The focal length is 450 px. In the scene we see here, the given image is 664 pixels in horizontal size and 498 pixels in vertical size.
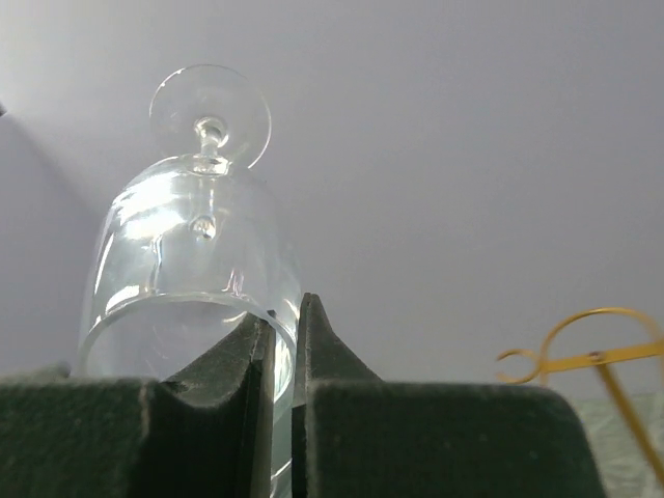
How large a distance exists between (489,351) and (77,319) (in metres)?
0.741

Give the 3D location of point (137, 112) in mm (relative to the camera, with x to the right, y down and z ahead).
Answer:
(-329, -230, 738)

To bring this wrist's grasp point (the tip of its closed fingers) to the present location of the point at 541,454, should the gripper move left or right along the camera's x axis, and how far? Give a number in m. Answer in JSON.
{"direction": "right", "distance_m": 0.028}

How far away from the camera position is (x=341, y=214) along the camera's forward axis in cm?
70.1

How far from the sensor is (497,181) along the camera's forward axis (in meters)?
0.588

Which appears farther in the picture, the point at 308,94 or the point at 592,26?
the point at 308,94

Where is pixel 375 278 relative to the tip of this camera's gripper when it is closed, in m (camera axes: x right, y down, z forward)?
(0.083, 0.030, 0.593)

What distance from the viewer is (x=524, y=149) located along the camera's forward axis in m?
0.556

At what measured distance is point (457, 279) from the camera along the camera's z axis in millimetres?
686

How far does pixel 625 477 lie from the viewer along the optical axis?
1.921 ft

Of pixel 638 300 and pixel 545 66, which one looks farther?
pixel 638 300

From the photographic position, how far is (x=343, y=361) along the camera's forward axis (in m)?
0.089

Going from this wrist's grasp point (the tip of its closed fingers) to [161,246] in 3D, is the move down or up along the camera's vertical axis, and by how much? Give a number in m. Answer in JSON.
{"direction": "up", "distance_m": 0.019}

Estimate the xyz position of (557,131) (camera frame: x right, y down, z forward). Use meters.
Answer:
(0.260, -0.136, 0.531)

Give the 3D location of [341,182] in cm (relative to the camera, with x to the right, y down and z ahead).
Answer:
(1.4, -9.9, 67.1)

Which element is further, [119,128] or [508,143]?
[119,128]

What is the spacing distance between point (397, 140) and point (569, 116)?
0.200m

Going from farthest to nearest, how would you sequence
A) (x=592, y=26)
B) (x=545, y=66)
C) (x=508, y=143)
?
(x=508, y=143) > (x=545, y=66) > (x=592, y=26)

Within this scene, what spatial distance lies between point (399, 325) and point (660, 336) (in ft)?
1.171

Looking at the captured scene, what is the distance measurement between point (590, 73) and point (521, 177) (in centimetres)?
13.6

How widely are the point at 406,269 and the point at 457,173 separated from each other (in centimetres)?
17.7

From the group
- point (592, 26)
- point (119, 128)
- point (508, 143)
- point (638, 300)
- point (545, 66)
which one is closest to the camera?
point (592, 26)

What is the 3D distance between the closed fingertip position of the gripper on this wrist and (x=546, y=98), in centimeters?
48.7

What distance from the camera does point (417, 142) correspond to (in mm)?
599

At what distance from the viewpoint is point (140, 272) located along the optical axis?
11.9cm

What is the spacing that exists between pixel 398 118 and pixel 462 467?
0.595m

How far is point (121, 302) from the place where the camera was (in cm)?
11.5
